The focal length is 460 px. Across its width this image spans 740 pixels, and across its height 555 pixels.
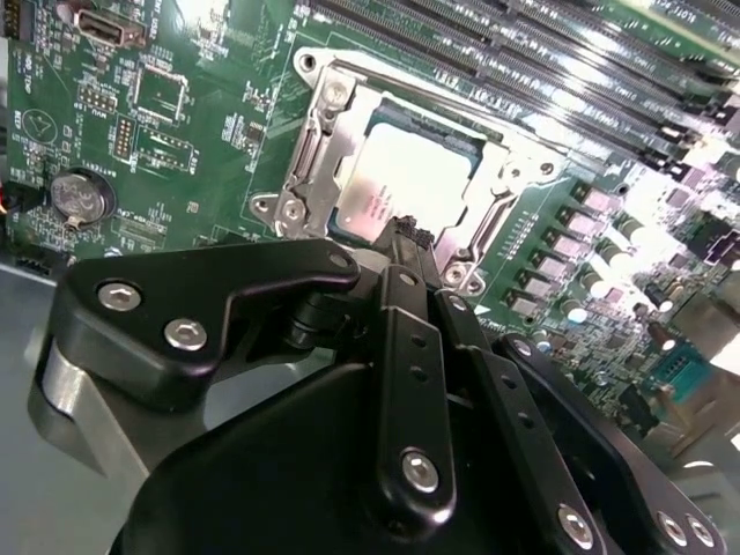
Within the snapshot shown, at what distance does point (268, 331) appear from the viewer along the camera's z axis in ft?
0.355

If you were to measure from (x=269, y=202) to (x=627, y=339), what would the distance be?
0.561 ft

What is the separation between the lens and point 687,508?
0.087m

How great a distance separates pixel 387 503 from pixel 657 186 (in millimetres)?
169

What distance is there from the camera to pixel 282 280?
98 mm

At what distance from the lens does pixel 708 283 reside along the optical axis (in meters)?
0.194

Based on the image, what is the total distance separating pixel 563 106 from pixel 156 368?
0.500 ft

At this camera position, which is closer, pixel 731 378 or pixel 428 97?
pixel 428 97

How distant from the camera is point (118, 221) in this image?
0.185 meters

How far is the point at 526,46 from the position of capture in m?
0.149

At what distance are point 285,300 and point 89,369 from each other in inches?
1.62

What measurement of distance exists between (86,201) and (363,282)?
123 millimetres

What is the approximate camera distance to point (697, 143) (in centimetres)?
15.1

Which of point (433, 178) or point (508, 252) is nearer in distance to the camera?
point (433, 178)

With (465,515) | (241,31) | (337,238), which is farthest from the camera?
(337,238)

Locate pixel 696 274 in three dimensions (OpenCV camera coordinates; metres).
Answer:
(0.139, 0.000, 0.192)

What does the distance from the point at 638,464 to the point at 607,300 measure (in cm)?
12.0

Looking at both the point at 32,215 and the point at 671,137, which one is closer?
the point at 671,137

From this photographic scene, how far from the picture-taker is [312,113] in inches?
6.22

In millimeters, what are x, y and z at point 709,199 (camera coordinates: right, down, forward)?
(132, -29, 176)

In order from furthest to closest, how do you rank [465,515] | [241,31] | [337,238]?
[337,238], [241,31], [465,515]

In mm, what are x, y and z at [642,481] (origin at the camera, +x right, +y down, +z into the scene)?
(53, 40, 88)

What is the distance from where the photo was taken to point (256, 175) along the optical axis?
174 mm
